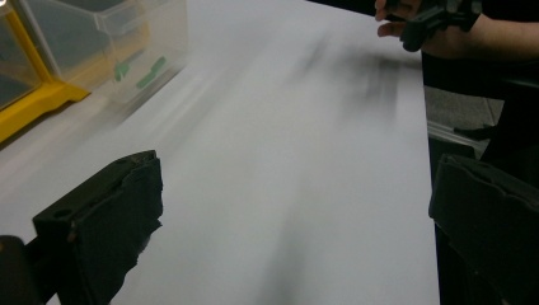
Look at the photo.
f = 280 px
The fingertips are 10.7 cm off the table.
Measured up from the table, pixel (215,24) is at 0.0 cm.
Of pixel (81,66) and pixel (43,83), pixel (81,66) is higher.
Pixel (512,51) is 5.4 cm above the table.
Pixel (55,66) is 4.3 cm above the table.
